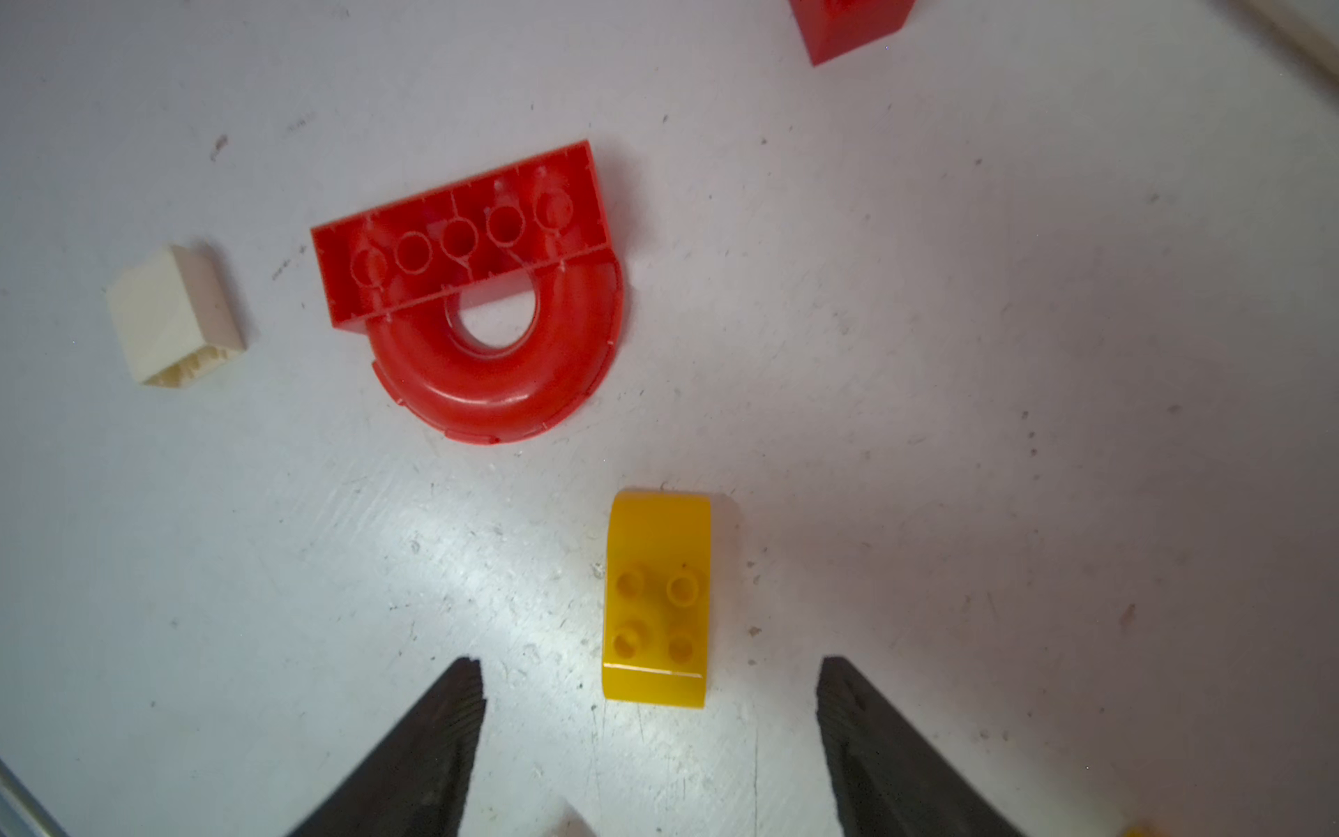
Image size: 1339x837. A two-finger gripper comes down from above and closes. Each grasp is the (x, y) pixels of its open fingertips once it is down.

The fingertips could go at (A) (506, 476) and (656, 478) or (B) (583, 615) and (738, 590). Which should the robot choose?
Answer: B

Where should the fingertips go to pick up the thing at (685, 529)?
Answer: [[582, 585], [739, 593]]

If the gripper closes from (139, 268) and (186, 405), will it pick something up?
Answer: Yes

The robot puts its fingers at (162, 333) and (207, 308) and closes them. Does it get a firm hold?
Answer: No

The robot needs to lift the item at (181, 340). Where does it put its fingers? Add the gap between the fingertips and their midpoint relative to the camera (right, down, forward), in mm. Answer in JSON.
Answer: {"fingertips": [[163, 225], [211, 417]], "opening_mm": 77, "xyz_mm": [-181, -36, 185]}

